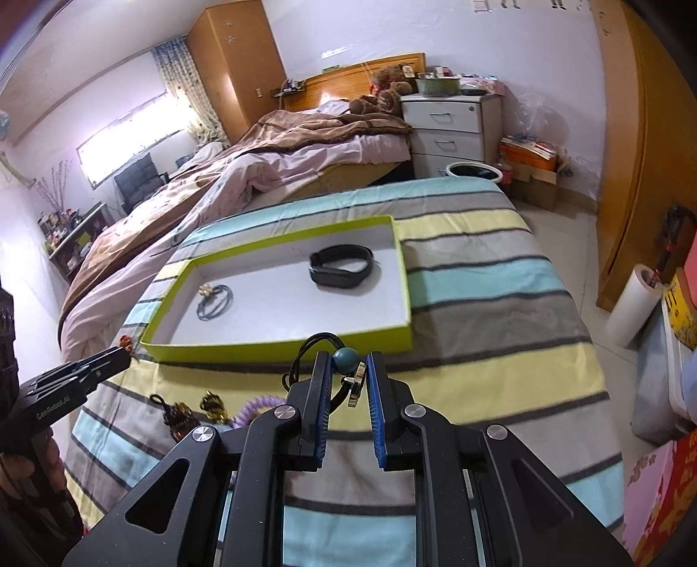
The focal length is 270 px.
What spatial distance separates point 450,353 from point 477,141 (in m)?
1.140

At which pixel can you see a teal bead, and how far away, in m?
(346, 360), 0.119 m

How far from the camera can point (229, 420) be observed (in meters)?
0.186

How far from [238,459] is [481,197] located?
1.267 ft

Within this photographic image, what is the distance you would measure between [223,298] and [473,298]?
0.270 meters

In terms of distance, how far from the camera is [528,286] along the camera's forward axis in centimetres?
20.2

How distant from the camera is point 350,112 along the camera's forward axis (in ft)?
4.028

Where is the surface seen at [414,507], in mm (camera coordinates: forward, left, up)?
(116, -40, -125)

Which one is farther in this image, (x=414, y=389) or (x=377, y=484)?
(x=414, y=389)

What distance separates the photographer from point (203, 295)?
296mm

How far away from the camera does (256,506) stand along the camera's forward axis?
4.0 centimetres

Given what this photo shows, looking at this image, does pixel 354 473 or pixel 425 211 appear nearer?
pixel 354 473

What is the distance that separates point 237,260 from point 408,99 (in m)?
1.160

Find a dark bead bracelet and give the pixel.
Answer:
(177, 419)

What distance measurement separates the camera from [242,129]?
6.706 ft

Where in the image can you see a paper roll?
(632, 305)

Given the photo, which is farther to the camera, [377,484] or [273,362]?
[273,362]

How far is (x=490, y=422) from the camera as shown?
140 mm

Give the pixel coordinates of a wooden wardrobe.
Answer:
(645, 131)

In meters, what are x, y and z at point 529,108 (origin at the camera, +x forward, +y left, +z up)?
(0.894, -0.952, 0.959)

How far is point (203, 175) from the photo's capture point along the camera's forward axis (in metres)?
1.294
